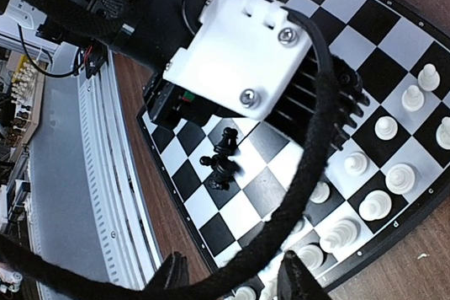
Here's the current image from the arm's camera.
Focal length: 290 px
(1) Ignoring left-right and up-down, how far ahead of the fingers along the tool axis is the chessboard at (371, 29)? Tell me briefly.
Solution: Roughly 14.1 cm ahead of the tips.
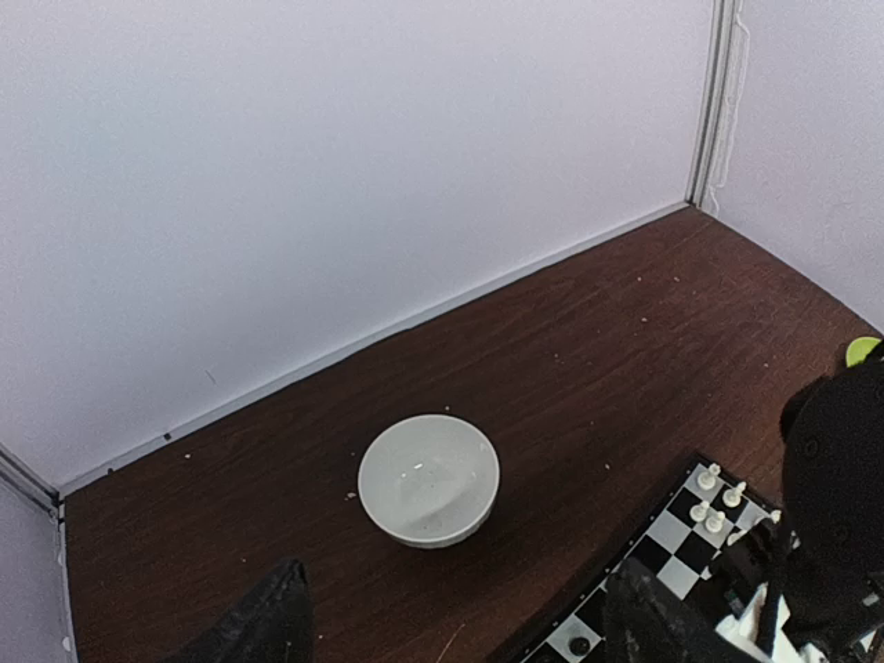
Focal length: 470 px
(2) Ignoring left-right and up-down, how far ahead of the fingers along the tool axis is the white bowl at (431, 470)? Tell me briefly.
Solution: Roughly 27.1 cm ahead of the tips.
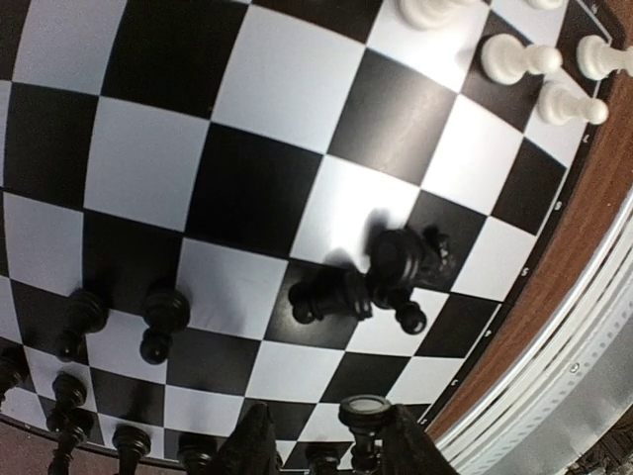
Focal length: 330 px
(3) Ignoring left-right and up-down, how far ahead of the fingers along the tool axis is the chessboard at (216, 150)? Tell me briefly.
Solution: Roughly 2.0 cm ahead of the tips.
